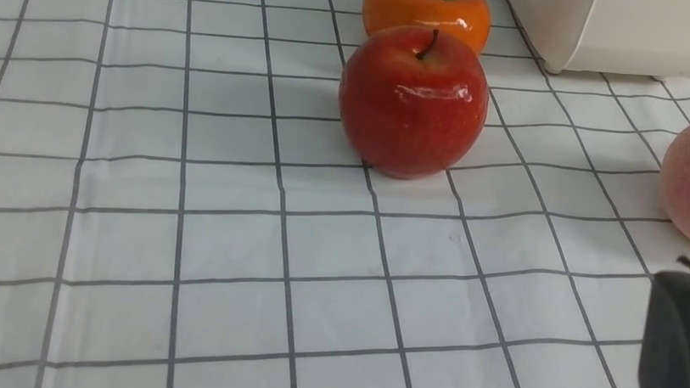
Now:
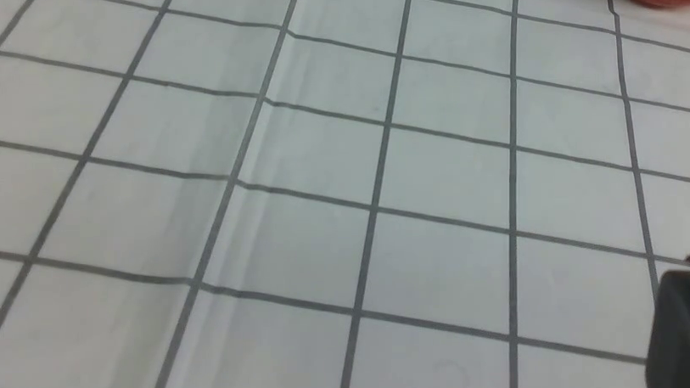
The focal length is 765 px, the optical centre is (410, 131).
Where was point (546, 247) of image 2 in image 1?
out of view
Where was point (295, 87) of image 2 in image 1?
[76, 342]
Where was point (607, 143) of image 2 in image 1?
[375, 328]
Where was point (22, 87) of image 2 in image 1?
out of view
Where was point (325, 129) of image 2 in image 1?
[110, 382]
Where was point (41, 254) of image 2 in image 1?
out of view
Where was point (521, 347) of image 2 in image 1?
out of view
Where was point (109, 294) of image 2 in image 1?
out of view
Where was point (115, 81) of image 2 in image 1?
out of view
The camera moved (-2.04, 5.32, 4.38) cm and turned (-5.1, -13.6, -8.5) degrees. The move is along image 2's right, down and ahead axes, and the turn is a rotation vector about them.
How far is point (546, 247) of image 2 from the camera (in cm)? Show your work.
Match in image 1: out of view, so can't triangulate
Depth by eye ≈ 24.3 cm
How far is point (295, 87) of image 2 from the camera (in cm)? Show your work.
Match in image 1: (76, 342)
Lens distortion: small
Corrected for the turn = (76, 342) rotated by (5.1, 13.6, 8.5) degrees = (259, 224)
Disparity in y = 224 − 87 = 137 px
Pixels from centre = 224 − 131 = 93 px
Depth = (focal length × move down − pixels from centre × move ahead) / disparity = (765 × 5.32 − 93 × 4.38) / 137 = (4069.8 − 407.34) / 137 = 3662.46 / 137 = 26.7 cm
